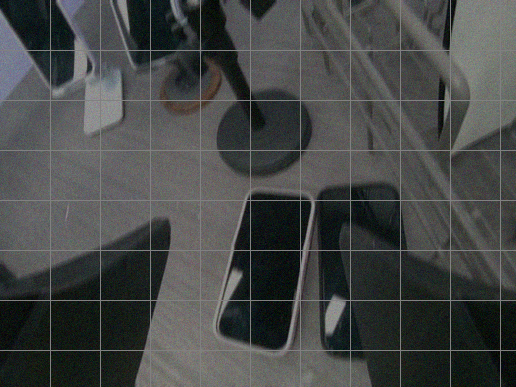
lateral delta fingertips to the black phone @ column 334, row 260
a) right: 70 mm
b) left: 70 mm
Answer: a
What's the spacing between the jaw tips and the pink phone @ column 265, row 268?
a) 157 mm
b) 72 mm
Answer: a
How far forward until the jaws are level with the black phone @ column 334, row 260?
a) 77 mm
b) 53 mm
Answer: b
